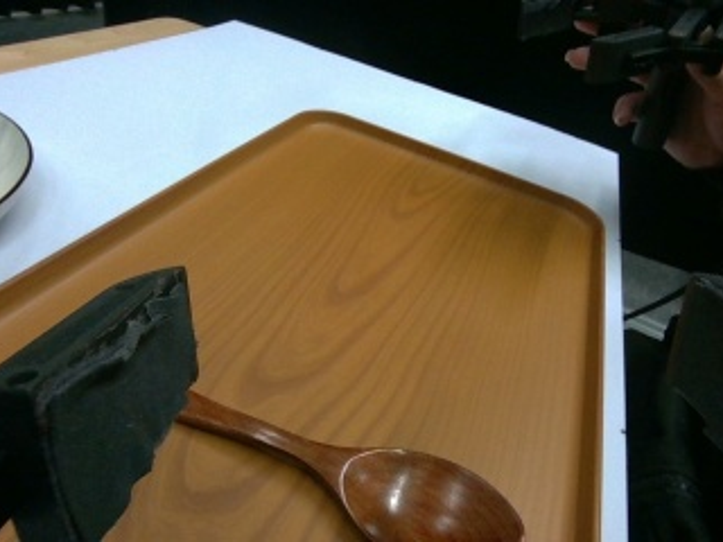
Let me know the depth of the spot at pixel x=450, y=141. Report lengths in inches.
Approximately 19 in.

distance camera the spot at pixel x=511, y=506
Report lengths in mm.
Approximately 175 mm.

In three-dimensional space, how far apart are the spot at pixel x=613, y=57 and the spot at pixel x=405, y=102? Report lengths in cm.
Approximately 29 cm.

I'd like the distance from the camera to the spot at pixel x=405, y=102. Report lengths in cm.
Approximately 53 cm.

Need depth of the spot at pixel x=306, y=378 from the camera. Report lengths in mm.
Approximately 223 mm.

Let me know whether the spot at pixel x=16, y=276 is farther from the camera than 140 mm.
Yep.

